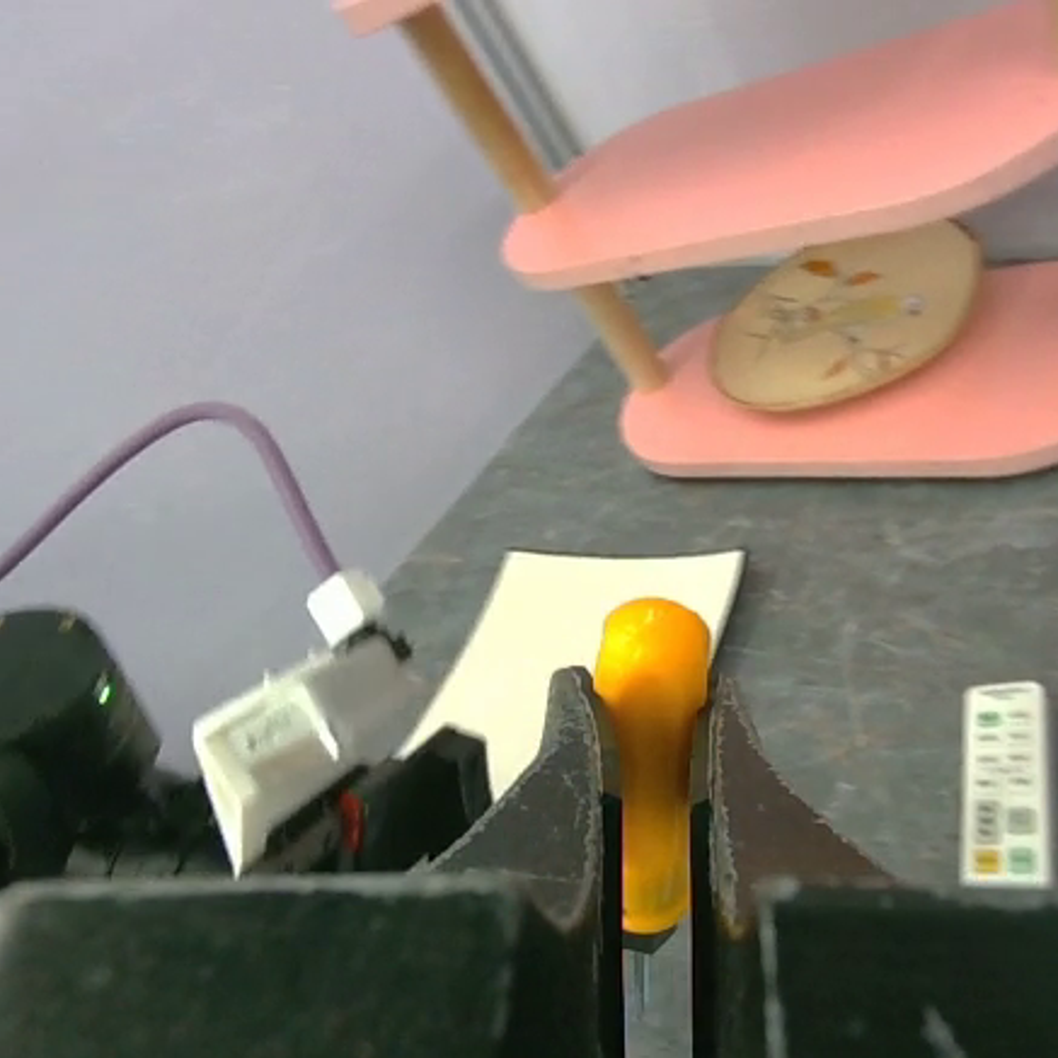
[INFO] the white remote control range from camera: 0.41 m
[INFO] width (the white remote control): 0.04 m
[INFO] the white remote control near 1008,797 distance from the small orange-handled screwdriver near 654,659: 0.33 m
